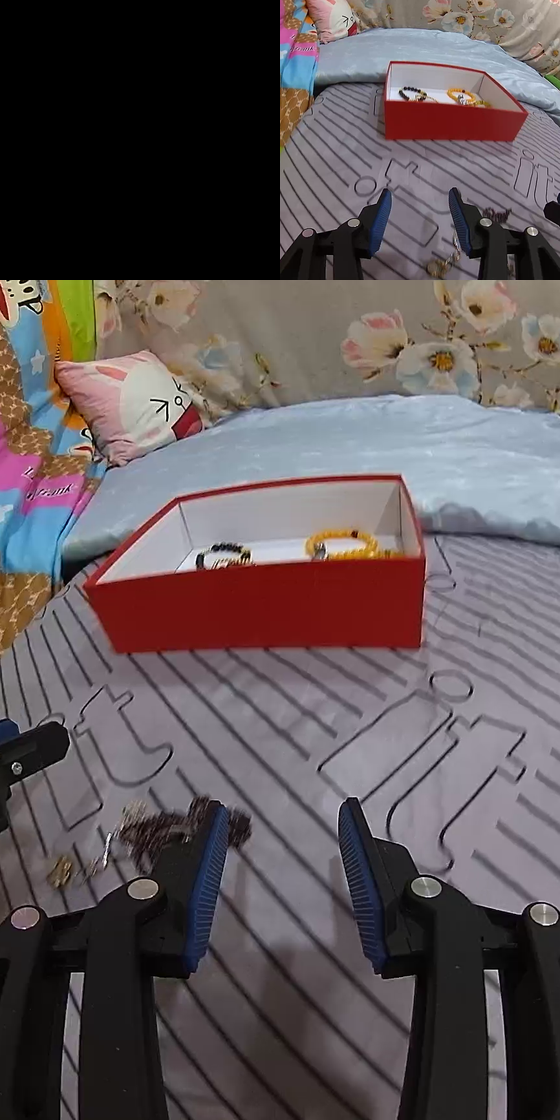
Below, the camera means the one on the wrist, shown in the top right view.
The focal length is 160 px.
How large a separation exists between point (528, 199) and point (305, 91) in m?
0.474

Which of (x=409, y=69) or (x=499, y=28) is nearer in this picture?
(x=409, y=69)

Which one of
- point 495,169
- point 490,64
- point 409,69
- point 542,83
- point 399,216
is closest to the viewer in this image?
point 399,216

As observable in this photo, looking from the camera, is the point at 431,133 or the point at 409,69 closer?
the point at 431,133

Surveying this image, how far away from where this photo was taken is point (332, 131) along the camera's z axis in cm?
22.6

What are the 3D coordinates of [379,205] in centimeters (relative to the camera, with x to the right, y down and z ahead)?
(-2.5, 4.1, 9.3)

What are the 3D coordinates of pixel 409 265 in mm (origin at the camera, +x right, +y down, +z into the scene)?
(-9, 115, 116)

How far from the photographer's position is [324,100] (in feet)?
0.959

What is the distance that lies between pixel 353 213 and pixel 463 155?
0.164 meters

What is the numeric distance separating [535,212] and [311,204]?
0.285 m

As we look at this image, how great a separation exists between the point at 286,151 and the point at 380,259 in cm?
20.2

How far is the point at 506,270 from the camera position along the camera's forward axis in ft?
0.130

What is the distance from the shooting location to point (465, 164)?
8.39 inches

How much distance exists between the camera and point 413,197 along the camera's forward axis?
0.558 feet

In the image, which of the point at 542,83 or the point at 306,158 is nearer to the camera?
the point at 306,158

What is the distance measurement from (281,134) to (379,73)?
0.845 feet

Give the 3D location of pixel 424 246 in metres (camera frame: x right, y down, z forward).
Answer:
(0.005, 0.102, 0.132)

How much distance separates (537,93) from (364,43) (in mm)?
697

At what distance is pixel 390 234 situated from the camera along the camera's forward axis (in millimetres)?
136

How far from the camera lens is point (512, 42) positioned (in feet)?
2.955

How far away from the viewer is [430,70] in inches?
13.36

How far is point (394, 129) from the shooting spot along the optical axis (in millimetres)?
218

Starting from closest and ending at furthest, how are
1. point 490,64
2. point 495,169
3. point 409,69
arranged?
point 495,169
point 409,69
point 490,64
